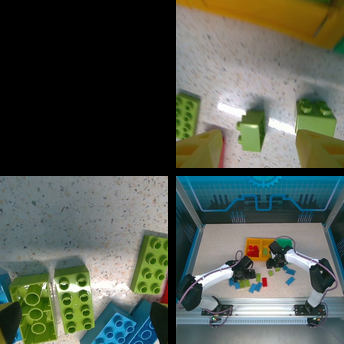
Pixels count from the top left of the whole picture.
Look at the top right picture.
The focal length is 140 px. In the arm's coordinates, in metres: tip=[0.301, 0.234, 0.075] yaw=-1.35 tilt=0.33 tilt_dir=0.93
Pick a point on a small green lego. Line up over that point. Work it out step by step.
Small green lego: at (251, 131)
Where the gripper would land: (270, 104)
Gap right in the image ≈ -0.014 m
Gap up in the image ≈ -0.017 m
Image right, in the arm's axes = (cos(yaw), sin(yaw)) = (cos(-1.35), sin(-1.35)) = (0.219, -0.976)
Image up, in the arm's axes = (-sin(yaw), cos(yaw)) = (0.976, 0.219)
Move = gap right × image right + gap up × image up = -0.014 × (0.219, -0.976) + (-0.017) × (0.976, 0.219) = (-0.020, 0.010) m
New position = tip + move = (0.301, 0.234) + (-0.020, 0.010) = (0.281, 0.244) m
Distance to move = √((-0.020)² + 0.010²) = 0.022 m
Lined up already (within 0.02 m)? 0.022 ≥ 0.02, so no
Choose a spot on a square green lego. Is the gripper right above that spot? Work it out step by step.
Square green lego: at (315, 117)
Where the gripper would land: (270, 104)
Gap right in the image ≈ 0.041 m
Gap up in the image ≈ 0.002 m
Image right, in the arm's axes = (cos(yaw), sin(yaw)) = (cos(-1.35), sin(-1.35)) = (0.219, -0.976)
Image up, in the arm's axes = (-sin(yaw), cos(yaw)) = (0.976, 0.219)
Move = gap right × image right + gap up × image up = 0.041 × (0.219, -0.976) + 0.002 × (0.976, 0.219) = (0.011, -0.040) m
New position = tip + move = (0.301, 0.234) + (0.011, -0.040) = (0.312, 0.194) m
Distance to move = √(0.011² + (-0.040)²) = 0.041 m
Lined up (within 0.02 m)? 0.041 ≥ 0.02, so no
